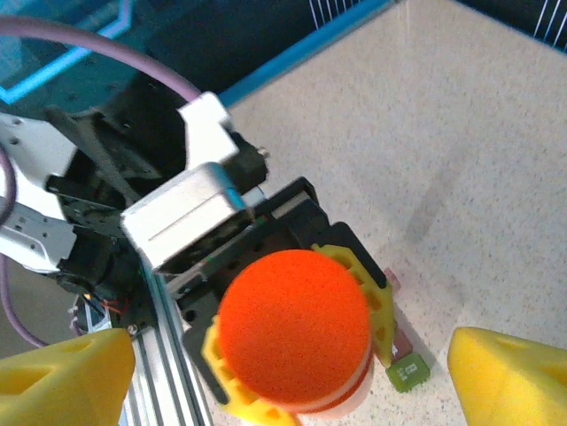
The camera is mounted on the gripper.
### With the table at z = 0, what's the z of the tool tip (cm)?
35.1

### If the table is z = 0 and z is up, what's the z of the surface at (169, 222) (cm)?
35.5

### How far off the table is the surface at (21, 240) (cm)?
20.7

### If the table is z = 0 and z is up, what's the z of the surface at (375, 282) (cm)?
27.9

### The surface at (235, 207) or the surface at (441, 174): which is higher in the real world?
surface at (235, 207)

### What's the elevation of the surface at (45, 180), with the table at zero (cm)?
31.2

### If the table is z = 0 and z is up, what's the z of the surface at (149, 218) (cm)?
35.8

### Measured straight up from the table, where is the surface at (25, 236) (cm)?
20.6

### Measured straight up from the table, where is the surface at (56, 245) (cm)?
17.1

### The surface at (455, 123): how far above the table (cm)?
0.0

